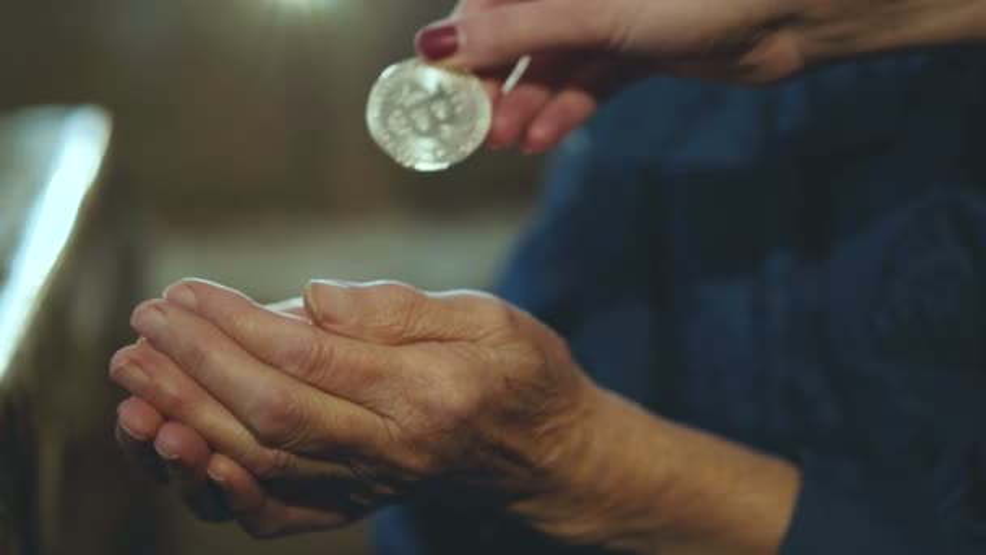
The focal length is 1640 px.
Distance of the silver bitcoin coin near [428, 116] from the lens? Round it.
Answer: 52 cm
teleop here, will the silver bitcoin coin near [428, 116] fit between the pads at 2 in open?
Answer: yes
